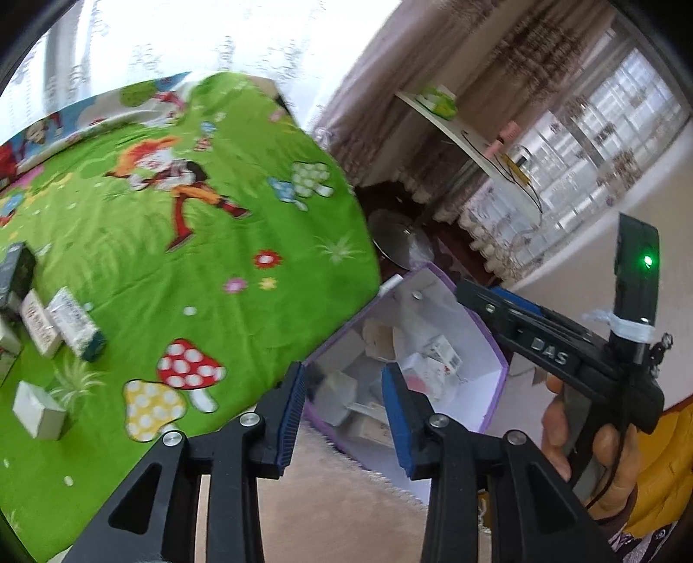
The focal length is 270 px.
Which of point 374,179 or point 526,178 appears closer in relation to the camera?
point 526,178

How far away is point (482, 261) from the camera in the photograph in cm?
157.1

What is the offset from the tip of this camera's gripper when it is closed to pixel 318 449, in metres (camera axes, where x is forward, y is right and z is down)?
(0.070, -0.020, 0.091)

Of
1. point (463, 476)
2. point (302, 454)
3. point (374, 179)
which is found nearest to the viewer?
point (463, 476)

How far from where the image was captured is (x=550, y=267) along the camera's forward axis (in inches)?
46.63

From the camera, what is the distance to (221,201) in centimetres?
30.7

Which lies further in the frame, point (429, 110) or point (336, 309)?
point (429, 110)

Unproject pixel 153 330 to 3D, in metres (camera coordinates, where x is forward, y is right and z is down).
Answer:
(0.207, -0.178, 0.029)

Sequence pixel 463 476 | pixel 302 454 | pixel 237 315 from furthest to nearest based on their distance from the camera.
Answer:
pixel 237 315 → pixel 302 454 → pixel 463 476

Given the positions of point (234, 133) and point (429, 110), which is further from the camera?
point (429, 110)

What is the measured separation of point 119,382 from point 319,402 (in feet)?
0.750

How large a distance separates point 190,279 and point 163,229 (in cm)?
8.0

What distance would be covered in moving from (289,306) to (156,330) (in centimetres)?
14.2

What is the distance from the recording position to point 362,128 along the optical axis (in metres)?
0.826

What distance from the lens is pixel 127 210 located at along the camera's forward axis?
0.241 meters

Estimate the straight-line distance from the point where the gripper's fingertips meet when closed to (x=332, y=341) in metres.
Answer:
0.149

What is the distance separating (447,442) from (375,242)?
129.0 centimetres

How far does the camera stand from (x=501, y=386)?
0.372 meters

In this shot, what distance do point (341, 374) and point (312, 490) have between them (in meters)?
0.191

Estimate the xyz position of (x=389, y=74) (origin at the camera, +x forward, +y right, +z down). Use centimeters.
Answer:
(60.8, 14.8, -70.9)

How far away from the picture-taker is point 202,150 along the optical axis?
0.335m

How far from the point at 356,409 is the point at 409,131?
1.281 metres

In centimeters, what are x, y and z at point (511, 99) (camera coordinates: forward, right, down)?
(83.1, 83.6, -98.8)

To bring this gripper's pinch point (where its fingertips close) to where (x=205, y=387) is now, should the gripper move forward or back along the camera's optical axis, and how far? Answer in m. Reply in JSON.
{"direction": "forward", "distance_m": 0.079}

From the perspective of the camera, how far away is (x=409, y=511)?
160 mm

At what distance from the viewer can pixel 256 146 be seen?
1.079 feet

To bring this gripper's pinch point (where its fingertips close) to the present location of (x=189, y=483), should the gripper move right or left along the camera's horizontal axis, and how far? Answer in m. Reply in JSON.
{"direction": "left", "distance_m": 0.045}
